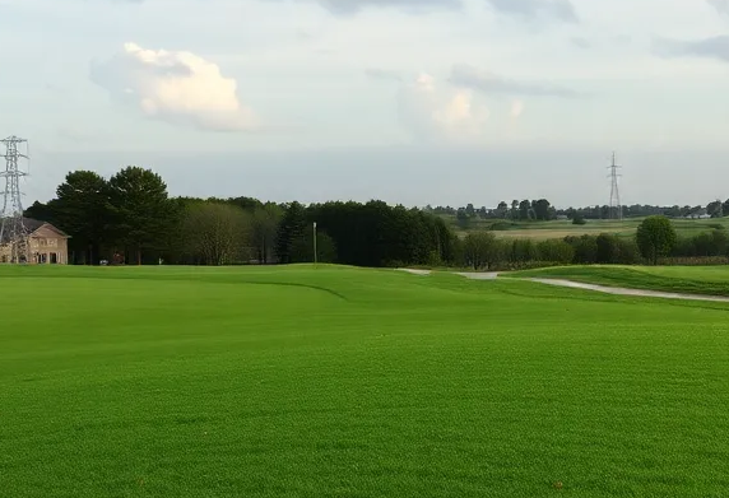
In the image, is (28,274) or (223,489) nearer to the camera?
(223,489)

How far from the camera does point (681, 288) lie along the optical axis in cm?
3584

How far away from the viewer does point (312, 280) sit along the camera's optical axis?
41.6 meters

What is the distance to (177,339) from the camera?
860 inches

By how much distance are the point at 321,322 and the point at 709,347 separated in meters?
13.0

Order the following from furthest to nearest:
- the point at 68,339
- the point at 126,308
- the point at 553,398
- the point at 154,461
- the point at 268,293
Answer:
the point at 268,293 > the point at 126,308 > the point at 68,339 > the point at 553,398 > the point at 154,461

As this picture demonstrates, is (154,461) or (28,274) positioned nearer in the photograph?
(154,461)

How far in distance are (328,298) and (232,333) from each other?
10.9 m

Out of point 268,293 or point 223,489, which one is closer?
point 223,489

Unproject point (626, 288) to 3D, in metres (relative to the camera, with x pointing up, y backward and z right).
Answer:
(-1.82, -37.69, 12.02)

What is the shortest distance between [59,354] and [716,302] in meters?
23.1

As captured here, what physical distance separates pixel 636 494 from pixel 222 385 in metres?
7.39

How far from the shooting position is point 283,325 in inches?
956

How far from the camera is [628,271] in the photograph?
42.9m

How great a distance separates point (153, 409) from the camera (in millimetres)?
11046

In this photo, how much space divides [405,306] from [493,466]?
22044mm

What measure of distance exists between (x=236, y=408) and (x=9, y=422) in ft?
9.25

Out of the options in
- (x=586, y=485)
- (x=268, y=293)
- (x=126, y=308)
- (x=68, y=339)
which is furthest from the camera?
(x=268, y=293)

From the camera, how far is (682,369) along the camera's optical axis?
11.3m

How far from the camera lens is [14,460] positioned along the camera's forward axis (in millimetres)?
8955

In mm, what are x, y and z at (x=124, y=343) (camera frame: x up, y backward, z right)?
(-2297, -21320, -5850)

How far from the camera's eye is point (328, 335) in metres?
20.2

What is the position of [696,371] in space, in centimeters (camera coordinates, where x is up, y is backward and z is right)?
(-167, -1118, 452)
